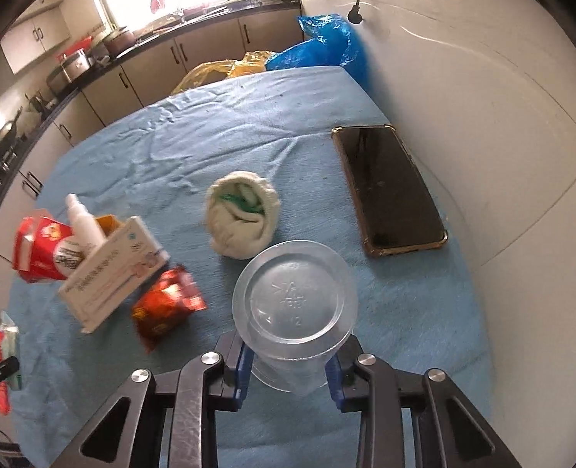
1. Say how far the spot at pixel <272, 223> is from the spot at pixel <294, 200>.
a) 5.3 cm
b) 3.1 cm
a
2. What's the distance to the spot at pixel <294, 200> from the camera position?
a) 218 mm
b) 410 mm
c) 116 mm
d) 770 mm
a
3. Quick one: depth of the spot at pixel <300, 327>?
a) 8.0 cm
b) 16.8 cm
a
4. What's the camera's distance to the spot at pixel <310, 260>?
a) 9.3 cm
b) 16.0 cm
a
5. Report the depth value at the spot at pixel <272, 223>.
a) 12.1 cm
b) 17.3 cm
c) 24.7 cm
b
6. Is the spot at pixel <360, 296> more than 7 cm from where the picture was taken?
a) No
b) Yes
b
